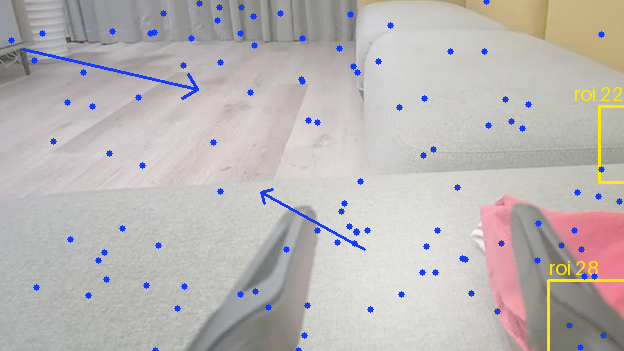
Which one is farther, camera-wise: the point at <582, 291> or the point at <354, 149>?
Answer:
the point at <354, 149>
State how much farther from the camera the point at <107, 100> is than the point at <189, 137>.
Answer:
By about 52 centimeters.
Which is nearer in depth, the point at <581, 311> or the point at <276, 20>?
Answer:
the point at <581, 311>
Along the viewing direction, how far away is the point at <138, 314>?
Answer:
About 30 centimeters.
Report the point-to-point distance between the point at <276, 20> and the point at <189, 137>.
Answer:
Best guess: 216 centimeters.
